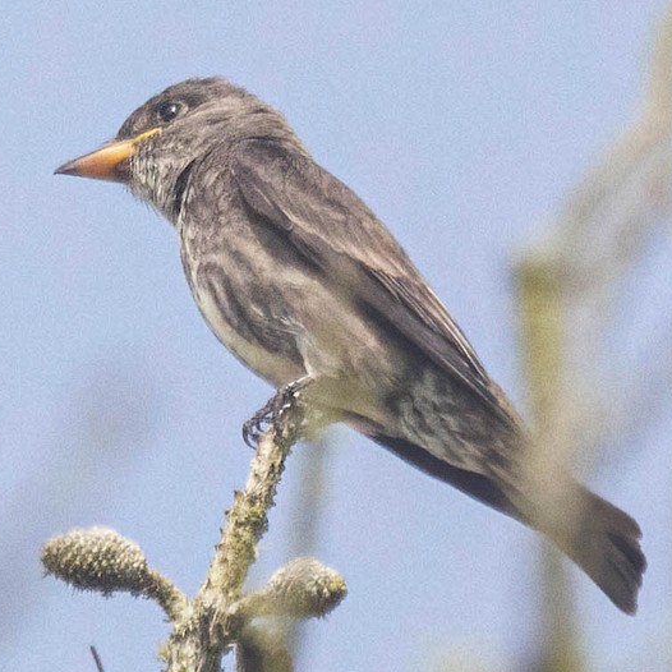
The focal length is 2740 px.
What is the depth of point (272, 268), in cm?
64.8
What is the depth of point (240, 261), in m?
0.655
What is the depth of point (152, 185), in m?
0.732
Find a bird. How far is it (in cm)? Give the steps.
Position in the image: (341, 312)
Edges: (130, 114), (631, 598)
Apparent size = √((631 − 130)² + (598 − 114)²) = 697 px
Actual size ≈ 16.5 cm
Depth = focal length × actual size / apparent size = 2740 × 16.5 / 697 = 64.9 cm
